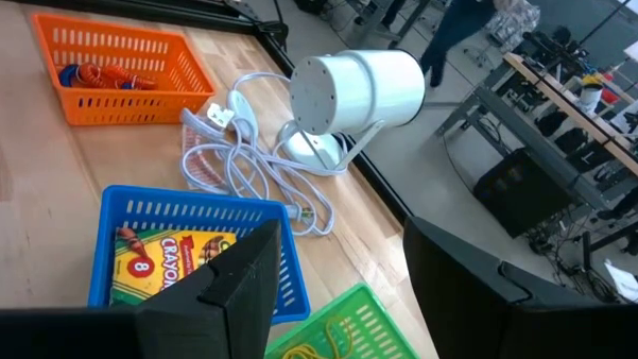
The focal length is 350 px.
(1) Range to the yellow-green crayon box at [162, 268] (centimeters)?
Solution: 26.0 cm from the camera.
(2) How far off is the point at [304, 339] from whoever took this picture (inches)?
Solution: 12.2 in, roughly.
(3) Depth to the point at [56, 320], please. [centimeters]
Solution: I'd say 3.5 cm.
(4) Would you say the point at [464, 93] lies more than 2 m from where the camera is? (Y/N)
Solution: Y
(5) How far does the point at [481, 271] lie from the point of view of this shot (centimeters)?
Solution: It's about 7.0 cm away.
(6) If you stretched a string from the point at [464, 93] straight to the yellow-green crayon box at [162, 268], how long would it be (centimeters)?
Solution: Straight line: 412.2 cm.
